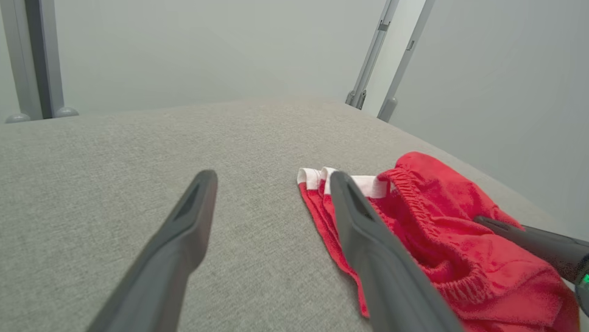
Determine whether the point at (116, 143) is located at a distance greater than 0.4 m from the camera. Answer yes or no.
no
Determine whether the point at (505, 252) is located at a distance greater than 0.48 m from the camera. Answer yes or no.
no
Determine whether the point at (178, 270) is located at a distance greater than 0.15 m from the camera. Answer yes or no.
no
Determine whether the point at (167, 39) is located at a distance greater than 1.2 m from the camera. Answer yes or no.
no
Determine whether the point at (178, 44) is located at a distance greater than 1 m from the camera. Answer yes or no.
no
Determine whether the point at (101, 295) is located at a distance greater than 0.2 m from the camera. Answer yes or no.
no
